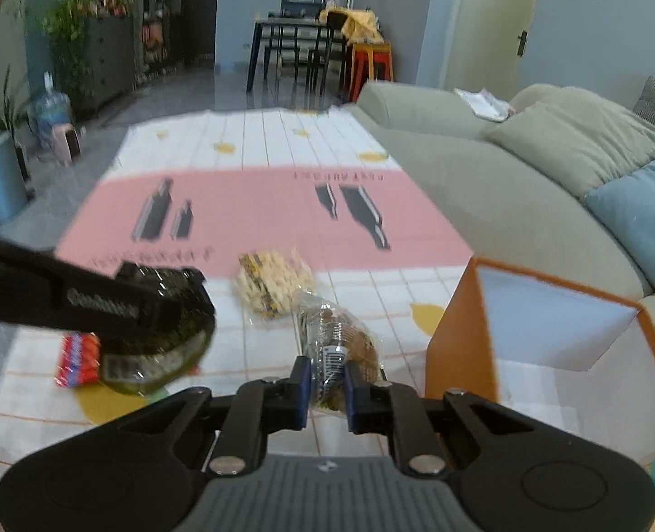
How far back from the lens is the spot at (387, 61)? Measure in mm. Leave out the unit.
2302
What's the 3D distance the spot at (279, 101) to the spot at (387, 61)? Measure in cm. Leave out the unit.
96.5
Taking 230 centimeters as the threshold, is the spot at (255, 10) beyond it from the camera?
yes
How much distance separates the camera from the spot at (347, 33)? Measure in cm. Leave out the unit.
237.6
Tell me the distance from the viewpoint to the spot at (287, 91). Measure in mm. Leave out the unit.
2981
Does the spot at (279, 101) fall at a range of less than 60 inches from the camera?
no
